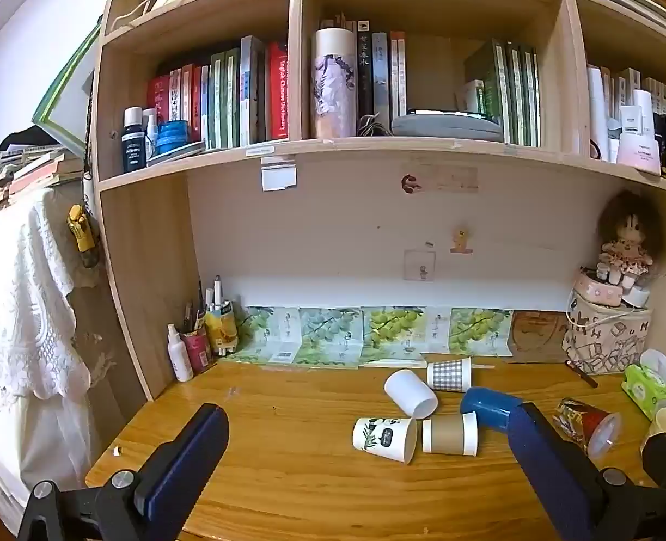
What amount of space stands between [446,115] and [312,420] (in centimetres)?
53.4

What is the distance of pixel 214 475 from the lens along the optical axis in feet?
1.384

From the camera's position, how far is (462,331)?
0.744 m

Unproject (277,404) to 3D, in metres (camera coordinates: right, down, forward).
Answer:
(-0.108, 0.251, 0.594)

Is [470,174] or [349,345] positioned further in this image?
[349,345]

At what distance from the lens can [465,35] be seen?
1.733ft

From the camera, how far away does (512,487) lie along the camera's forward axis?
0.350m

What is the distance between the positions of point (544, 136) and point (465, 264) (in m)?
0.339

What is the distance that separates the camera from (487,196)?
0.651m

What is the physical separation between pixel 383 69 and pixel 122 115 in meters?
0.485

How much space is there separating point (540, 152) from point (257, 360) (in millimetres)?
703

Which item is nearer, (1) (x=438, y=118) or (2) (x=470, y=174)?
(1) (x=438, y=118)

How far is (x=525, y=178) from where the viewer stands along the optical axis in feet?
2.033

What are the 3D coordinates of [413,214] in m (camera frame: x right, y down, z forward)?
(0.169, -0.121, 0.693)

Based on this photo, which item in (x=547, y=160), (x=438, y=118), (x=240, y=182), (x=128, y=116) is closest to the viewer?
(x=547, y=160)

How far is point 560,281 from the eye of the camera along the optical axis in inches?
26.05

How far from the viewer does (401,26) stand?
1.725 feet

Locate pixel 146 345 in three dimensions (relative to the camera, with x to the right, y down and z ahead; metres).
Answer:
(-0.391, 0.142, 0.604)

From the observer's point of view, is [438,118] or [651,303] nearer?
[438,118]

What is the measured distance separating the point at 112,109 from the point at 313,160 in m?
0.441

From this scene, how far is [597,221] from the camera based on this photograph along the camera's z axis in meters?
0.603

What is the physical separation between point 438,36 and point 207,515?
0.944m

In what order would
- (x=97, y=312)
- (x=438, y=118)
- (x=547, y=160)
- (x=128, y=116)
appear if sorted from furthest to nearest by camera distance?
1. (x=97, y=312)
2. (x=128, y=116)
3. (x=438, y=118)
4. (x=547, y=160)
